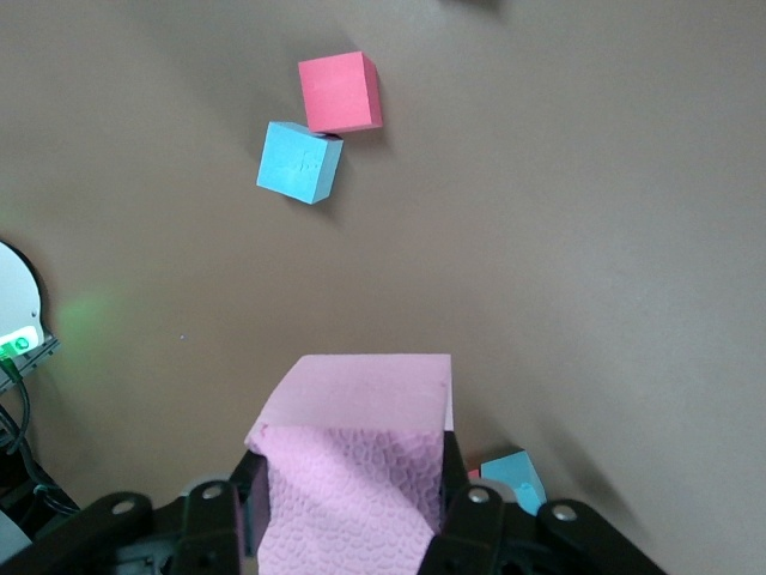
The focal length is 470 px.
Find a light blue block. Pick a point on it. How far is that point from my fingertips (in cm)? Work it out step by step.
Where the fingertips would meet: at (357, 468), depth ≈ 16.4 cm
Light blue block: at (299, 161), depth ≈ 43.6 cm
Forward = object depth − fingertip depth = 43.6 − 16.4 = 27.2 cm
Right of the fingertips ≈ -7.1 cm
Down from the fingertips ≈ -18.6 cm
Total distance = √(forward² + right² + down²) = √(27.2² + (-7.1)² + (-18.6)²) = 33.7 cm
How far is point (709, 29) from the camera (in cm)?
40.2
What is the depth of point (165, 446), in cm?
65.4
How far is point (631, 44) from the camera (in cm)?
41.5
